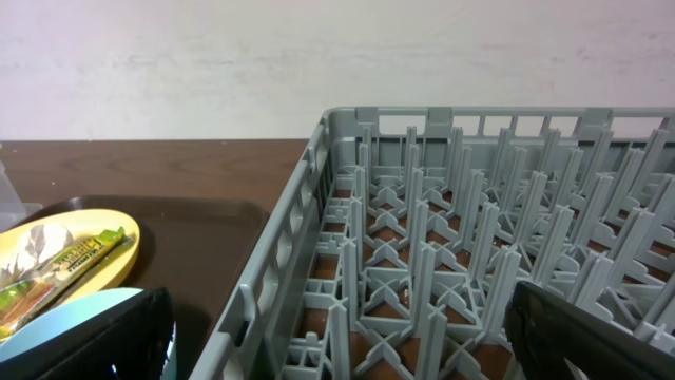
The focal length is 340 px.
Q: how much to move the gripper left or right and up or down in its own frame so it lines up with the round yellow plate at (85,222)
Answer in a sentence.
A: The gripper should go 29.1 centimeters left and 12.9 centimeters down.
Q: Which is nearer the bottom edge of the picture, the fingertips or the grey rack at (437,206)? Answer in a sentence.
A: The fingertips are nearer the bottom of the picture than the grey rack at (437,206).
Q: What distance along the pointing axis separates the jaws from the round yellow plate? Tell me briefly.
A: 26.9 centimeters forward.
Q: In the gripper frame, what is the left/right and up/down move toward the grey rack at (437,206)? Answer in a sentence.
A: In the gripper's frame, pointing the fingers straight at the grey rack at (437,206) calls for a shift of 12.1 centimeters right and 11.8 centimeters down.
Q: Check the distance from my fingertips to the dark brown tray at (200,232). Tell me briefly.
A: Around 33.7 centimeters, I'd say.
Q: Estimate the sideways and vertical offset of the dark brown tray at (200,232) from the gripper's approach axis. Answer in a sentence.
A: The sideways and vertical offset from the gripper's axis to the dark brown tray at (200,232) is 15.6 centimeters left and 13.9 centimeters down.
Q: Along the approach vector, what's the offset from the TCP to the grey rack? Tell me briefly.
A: About 29.3 centimeters along the axis.
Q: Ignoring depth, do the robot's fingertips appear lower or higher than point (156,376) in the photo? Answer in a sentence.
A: The robot's fingertips are higher in the photo.
